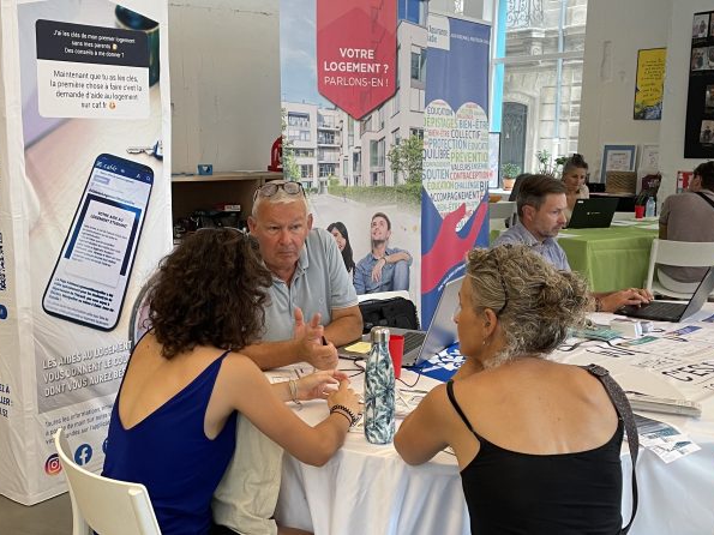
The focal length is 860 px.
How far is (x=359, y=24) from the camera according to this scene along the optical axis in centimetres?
465

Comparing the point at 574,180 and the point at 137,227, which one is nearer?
the point at 137,227

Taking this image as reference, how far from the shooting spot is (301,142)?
4.52 meters

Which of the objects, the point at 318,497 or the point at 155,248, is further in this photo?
the point at 155,248

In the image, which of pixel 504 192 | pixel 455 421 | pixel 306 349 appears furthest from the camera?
pixel 504 192

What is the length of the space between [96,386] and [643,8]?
8284mm

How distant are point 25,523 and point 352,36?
291 cm

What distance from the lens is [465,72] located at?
212 inches

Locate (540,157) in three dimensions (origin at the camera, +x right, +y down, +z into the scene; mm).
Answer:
(2677, -1608, 12828)

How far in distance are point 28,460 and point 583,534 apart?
8.18 feet

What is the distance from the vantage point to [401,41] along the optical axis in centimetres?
487

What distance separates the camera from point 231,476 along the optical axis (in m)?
2.08

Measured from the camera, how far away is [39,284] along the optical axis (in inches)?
132

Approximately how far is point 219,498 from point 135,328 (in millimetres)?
1726

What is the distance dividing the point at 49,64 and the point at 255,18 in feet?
12.0

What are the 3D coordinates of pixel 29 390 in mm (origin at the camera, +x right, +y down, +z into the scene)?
(-1310, 493, 3360)

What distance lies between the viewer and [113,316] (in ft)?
11.9

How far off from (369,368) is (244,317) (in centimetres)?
32

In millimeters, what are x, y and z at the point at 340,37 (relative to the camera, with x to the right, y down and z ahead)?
(-91, -1223, 4583)

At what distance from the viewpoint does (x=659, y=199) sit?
29.8ft

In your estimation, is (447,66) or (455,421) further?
(447,66)

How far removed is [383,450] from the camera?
6.42 feet

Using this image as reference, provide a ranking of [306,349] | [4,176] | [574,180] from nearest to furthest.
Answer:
[306,349] < [4,176] < [574,180]
